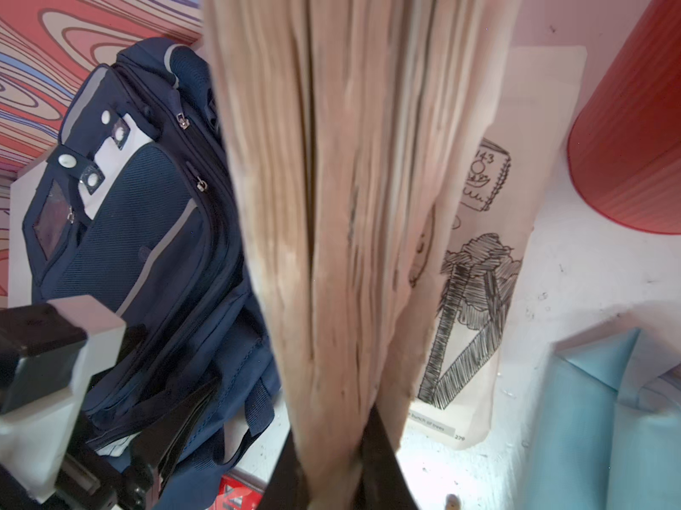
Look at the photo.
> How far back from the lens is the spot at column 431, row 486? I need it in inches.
8.7 inches.
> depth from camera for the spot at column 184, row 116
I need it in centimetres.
29.4 centimetres.
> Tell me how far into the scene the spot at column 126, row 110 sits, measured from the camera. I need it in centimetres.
30.9 centimetres.
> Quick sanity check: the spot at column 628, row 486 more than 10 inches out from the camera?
No.
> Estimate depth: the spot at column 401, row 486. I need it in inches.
2.4 inches.
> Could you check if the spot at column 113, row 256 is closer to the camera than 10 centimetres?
No.
